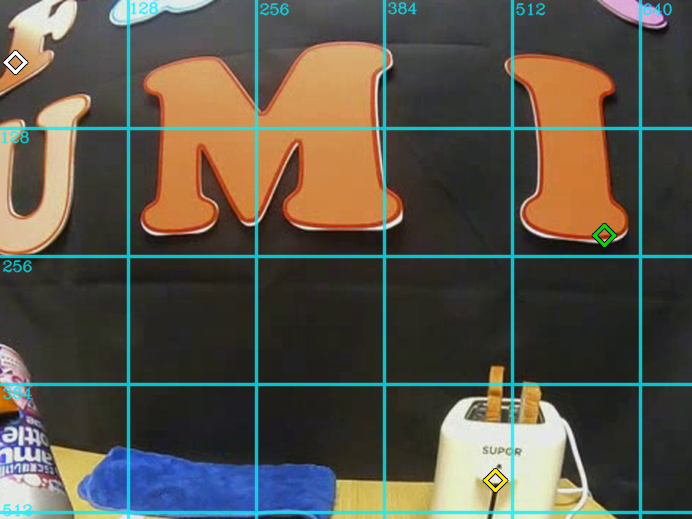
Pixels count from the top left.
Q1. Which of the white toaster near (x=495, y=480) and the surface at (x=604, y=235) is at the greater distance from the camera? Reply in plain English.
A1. The surface at (x=604, y=235) is farther.

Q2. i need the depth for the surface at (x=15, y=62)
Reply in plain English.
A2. Maybe 25.6 inches.

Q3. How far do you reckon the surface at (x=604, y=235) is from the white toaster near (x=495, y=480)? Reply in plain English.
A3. 14.1 inches or so.

